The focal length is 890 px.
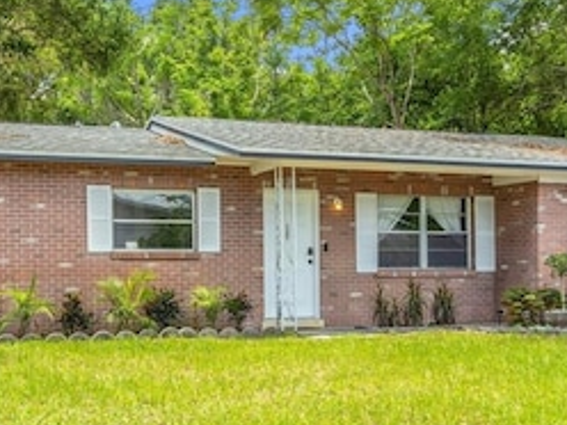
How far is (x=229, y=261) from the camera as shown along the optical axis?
12.9 m

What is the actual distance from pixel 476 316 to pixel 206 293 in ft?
15.4

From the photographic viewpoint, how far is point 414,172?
1379 cm

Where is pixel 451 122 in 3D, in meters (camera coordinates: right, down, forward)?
(4.50, -2.39, 24.38)

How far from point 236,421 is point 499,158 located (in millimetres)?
8678

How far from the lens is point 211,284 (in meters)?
12.7

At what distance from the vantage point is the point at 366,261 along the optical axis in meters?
13.6

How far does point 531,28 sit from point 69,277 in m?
15.3

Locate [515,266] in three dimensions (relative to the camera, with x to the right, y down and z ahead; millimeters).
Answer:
(3641, 867, 14099)

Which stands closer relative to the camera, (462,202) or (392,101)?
(462,202)

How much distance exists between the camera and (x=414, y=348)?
947cm

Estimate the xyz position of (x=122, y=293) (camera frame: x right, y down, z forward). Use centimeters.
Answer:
(-218, 110, 1180)

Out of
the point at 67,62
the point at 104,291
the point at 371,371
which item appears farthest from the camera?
the point at 67,62

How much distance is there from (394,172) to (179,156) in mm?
3468

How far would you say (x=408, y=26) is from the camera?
2574 cm

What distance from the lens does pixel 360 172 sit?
1365cm

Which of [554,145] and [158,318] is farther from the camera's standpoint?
[554,145]

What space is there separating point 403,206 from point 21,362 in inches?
287

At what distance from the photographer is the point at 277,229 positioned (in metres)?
13.1

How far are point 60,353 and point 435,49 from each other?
57.0 feet

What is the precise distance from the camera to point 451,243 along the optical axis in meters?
14.3

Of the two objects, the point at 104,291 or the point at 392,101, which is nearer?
the point at 104,291

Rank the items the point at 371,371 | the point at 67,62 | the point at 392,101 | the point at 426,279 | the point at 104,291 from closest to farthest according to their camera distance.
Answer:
the point at 371,371, the point at 104,291, the point at 426,279, the point at 67,62, the point at 392,101
